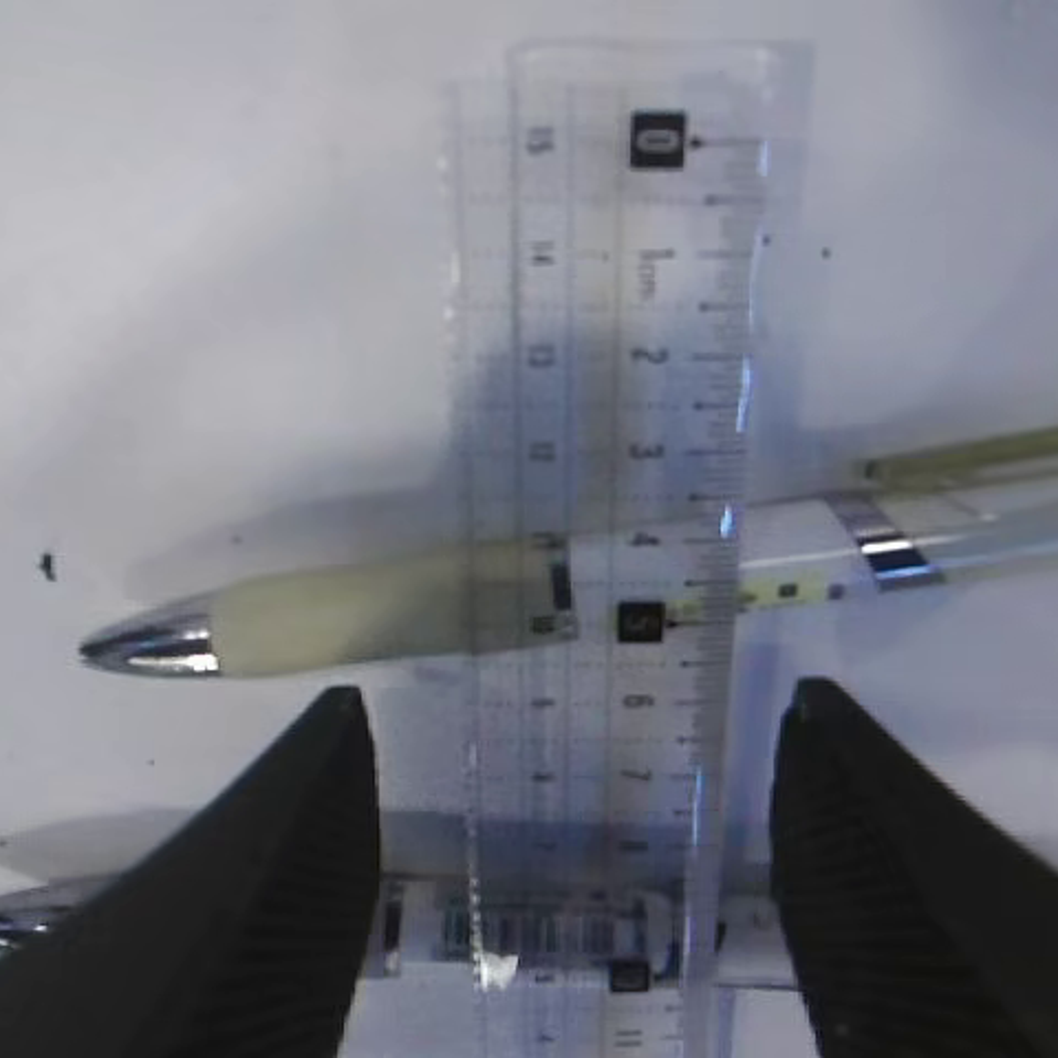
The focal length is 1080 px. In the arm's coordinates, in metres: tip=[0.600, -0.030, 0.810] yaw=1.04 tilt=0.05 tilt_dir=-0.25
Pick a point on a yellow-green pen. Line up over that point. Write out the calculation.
Yellow-green pen: at (424, 609)
Going straight down, the gripper lands at: (570, 705)
Offset right in the picture ≈ -0.016 m
Offset up in the picture ≈ 0.011 m
Picture right, in the arm's axes = (cos(yaw), sin(yaw)) = (cos(1.04), sin(1.04)) = (0.506, 0.862)
Picture up, in the arm's axes = (-sin(yaw), cos(yaw)) = (-0.862, 0.506)
Move = offset right × picture right + offset up × picture up = -0.016 × (0.506, 0.862) + 0.011 × (-0.862, 0.506) = (-0.018, -0.008) m
Goal = tip + move = (0.600, -0.030) + (-0.018, -0.008) = (0.582, -0.038) m
Distance to move = √((-0.018)² + (-0.008)²) = 0.01970 m
Already lined up (within 0.02 m)? 0.01970 < 0.02, so yes
